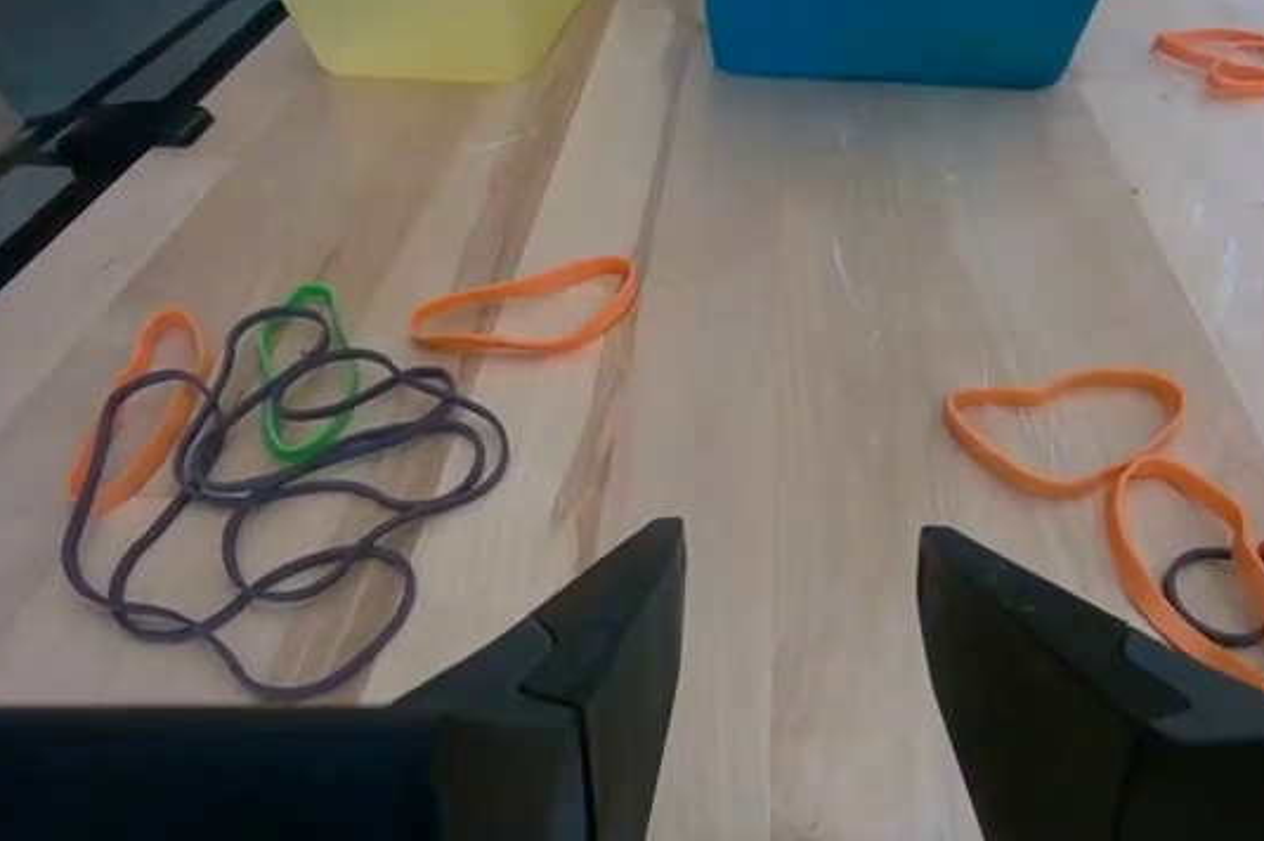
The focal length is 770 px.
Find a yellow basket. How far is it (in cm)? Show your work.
Pixel: (452, 36)
Edge pixels: (305, 36), (556, 36)
Apparent span = 556 - 305 = 251 px
Actual span ≈ 11.7 cm
Distance = focal length * actual span / apparent span = 770 * 11.7 / 251 = 35.9 cm
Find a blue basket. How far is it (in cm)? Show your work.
Pixel: (993, 38)
Edge pixels: (712, 40), (1078, 40)
Apparent span = 1078 - 712 = 366 px
Actual span ≈ 16.5 cm
Distance = focal length * actual span / apparent span = 770 * 16.5 / 366 = 34.7 cm
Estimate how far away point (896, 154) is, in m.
0.323
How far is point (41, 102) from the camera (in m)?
2.007
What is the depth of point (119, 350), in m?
0.250
